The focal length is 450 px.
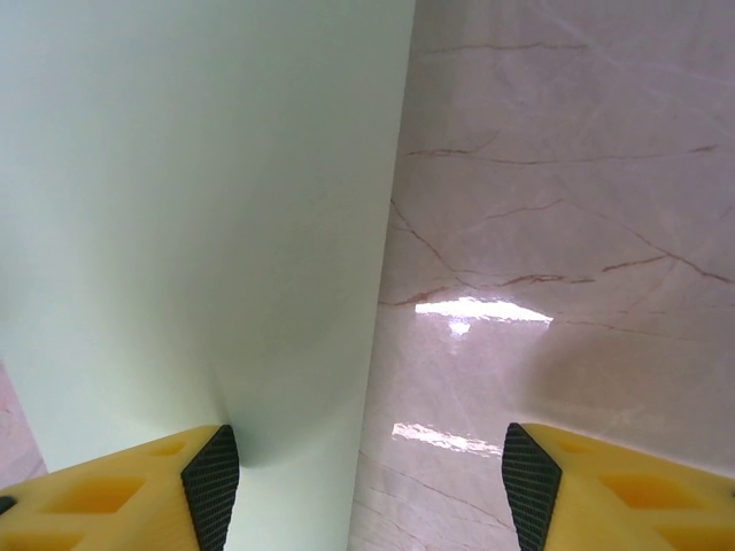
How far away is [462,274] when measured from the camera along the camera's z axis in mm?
91

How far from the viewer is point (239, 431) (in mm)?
129

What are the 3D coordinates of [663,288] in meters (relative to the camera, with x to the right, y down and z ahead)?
(0.052, 0.002, 0.077)

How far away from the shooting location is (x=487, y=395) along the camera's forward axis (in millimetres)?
102

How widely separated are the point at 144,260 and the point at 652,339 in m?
0.120

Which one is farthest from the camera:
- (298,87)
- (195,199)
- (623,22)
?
(195,199)

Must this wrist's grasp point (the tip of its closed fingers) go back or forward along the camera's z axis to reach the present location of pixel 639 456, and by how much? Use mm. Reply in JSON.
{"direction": "back", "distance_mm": 20}

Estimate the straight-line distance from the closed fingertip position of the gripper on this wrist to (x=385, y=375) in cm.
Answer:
2.3

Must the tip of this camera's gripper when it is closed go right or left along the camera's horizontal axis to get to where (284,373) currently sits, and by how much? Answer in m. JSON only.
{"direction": "left", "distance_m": 0.022}

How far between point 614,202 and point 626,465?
42 millimetres

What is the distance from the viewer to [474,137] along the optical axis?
7.8cm

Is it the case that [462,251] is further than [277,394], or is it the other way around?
[277,394]

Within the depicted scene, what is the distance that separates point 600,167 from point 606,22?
2.1 centimetres

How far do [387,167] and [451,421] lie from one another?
63 mm

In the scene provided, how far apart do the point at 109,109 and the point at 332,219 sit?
0.062 m

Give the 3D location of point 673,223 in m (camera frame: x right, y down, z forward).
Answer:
(0.050, -0.009, 0.072)

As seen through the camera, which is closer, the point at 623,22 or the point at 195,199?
the point at 623,22

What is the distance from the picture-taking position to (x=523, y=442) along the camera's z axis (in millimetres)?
82

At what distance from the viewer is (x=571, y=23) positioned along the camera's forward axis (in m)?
0.066

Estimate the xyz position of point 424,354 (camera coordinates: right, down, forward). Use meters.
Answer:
(0.014, 0.018, 0.104)

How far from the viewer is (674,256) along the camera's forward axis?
7.4cm

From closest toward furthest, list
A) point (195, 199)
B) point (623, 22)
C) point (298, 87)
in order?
point (623, 22) → point (298, 87) → point (195, 199)

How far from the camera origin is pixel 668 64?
63 mm

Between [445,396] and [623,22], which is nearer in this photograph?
[623,22]

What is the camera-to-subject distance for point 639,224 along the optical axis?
0.074m

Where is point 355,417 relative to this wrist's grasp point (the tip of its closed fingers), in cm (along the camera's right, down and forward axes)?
(-0.3, 0.4, 3.4)

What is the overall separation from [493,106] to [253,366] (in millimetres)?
86
